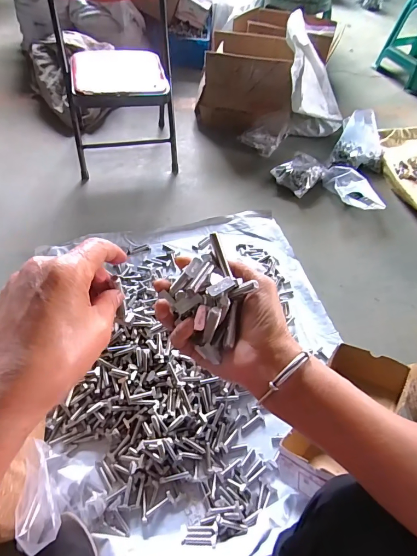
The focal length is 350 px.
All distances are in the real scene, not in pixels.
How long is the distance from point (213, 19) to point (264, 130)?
2.405ft

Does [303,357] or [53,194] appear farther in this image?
[53,194]

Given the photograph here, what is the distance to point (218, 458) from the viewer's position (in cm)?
67.7

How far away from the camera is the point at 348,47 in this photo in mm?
2016

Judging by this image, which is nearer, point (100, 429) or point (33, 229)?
point (100, 429)

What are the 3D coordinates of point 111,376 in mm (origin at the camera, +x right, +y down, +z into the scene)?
(-199, 203, 713)

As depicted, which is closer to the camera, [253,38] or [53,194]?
[53,194]

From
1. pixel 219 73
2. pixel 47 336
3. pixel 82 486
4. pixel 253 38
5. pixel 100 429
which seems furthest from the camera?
pixel 253 38

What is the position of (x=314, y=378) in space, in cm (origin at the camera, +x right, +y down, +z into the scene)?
(8.2, 7.7, 26.7)

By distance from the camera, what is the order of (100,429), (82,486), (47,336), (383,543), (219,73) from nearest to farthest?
(47,336)
(383,543)
(82,486)
(100,429)
(219,73)

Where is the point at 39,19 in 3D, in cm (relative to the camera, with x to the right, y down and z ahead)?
(-70.7, -107.8, 144.7)

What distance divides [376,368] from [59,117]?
1352 millimetres

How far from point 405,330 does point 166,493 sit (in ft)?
2.272

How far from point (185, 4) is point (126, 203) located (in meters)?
1.141

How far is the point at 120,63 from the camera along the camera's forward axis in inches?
43.79

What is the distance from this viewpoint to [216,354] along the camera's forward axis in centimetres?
28.9

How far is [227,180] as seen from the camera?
3.971ft

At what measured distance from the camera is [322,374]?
0.269 metres

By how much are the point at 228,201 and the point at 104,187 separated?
0.416 m

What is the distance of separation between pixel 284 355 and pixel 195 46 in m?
1.825

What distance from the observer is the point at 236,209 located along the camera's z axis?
111.1 centimetres

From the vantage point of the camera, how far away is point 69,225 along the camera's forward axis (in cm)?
104.0

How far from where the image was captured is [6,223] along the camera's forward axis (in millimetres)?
1041
